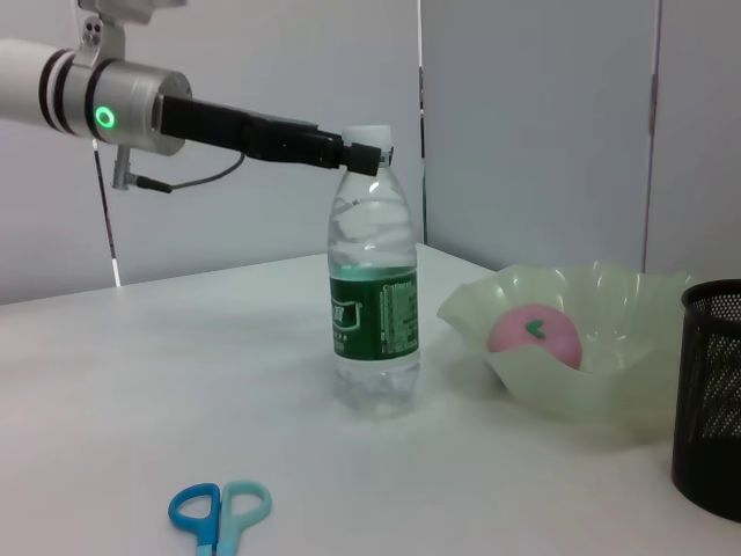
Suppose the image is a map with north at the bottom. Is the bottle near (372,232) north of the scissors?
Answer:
No
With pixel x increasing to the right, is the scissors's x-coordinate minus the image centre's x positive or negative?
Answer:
Negative
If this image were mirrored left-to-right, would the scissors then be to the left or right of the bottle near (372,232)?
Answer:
Right
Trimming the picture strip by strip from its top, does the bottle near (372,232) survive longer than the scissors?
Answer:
No
